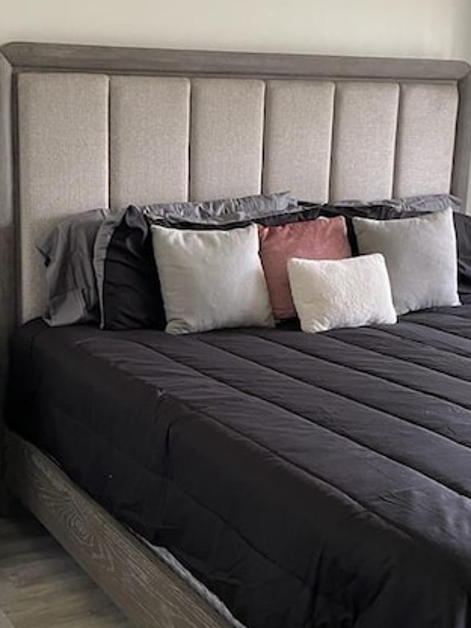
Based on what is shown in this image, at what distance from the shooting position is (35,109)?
2916 mm

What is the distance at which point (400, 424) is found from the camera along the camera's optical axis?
2.12 meters

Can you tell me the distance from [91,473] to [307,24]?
75.6 inches

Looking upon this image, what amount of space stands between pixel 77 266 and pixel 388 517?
5.14 ft

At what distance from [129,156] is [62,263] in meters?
0.44

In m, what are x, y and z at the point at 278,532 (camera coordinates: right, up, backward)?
(0.08, -0.39, -1.76)

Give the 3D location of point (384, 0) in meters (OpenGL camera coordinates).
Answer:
(0.56, 1.18, -3.73)

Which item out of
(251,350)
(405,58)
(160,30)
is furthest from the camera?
(405,58)

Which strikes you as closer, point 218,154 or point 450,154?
point 218,154

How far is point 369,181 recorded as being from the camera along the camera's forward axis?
3.73m

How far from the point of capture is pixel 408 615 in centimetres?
147

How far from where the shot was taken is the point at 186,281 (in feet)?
9.46

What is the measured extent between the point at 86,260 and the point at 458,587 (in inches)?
69.3

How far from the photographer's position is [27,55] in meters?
2.89

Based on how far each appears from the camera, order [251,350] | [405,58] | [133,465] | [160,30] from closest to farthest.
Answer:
[133,465], [251,350], [160,30], [405,58]

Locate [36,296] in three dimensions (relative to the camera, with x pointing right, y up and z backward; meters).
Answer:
(-0.62, 0.05, -3.04)

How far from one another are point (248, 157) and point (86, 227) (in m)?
0.72

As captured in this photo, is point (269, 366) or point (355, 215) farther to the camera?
point (355, 215)

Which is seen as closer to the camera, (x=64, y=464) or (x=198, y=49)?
(x=64, y=464)

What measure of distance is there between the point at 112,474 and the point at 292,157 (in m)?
1.57

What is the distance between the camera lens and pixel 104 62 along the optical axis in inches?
120

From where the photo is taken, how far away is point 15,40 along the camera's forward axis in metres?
2.94

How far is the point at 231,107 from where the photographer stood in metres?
3.32
